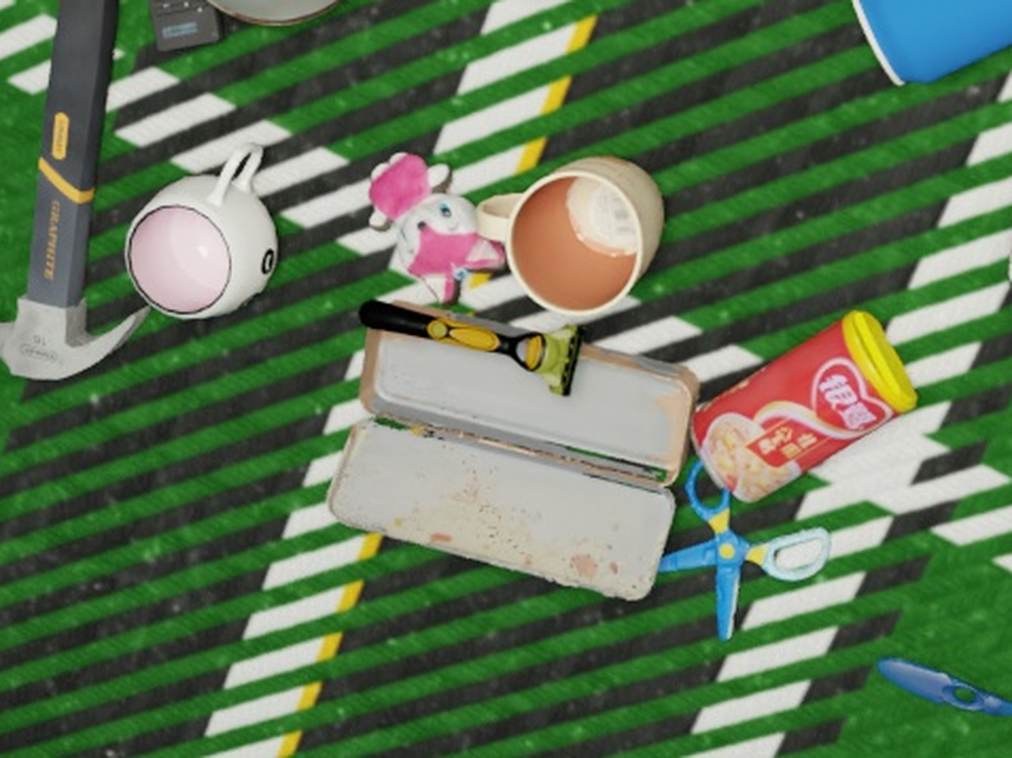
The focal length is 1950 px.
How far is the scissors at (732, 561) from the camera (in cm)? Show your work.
Opposite edges: (685, 481), (829, 557)
Actual size across the line of sight ~ 10.3 cm
Apparent size = sqrt((829 - 685)**2 + (557 - 481)**2) = 163 px
Distance from the camera = focal length * actual size / apparent size = 1950 * 10.3 / 163 = 123.2 cm
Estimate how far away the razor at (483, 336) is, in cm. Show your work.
Opposite edges: (358, 308), (577, 363)
Actual size across the line of sight ~ 13.9 cm
Apparent size = sqrt((577 - 358)**2 + (363 - 308)**2) = 226 px
Distance from the camera = focal length * actual size / apparent size = 1950 * 13.9 / 226 = 119.9 cm
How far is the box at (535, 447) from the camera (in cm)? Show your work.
Opposite edges: (349, 432), (674, 512)
Actual size across the line of sight ~ 21.0 cm
Apparent size = sqrt((674 - 349)**2 + (512 - 432)**2) = 335 px
Distance from the camera = focal length * actual size / apparent size = 1950 * 21.0 / 335 = 122.2 cm
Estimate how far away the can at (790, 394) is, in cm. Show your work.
Opposite edges: (704, 468), (897, 353)
Actual size across the line of sight ~ 13.5 cm
Apparent size = sqrt((897 - 704)**2 + (468 - 353)**2) = 225 px
Distance from the camera = focal length * actual size / apparent size = 1950 * 13.5 / 225 = 117.0 cm
